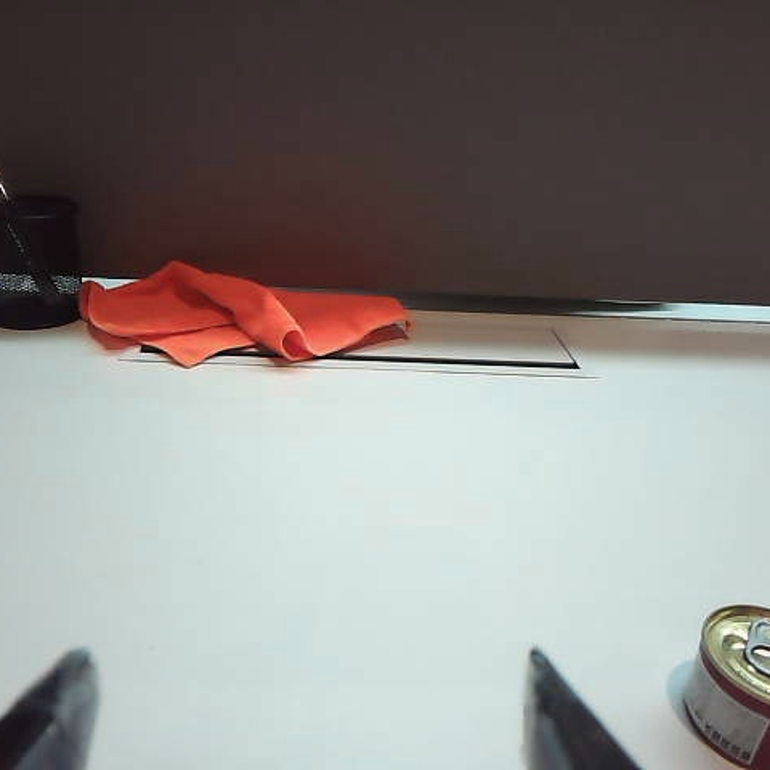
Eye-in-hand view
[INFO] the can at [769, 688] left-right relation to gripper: right
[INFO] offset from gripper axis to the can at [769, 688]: 15 centimeters right and 15 centimeters down
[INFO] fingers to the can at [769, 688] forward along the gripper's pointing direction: 12 centimeters
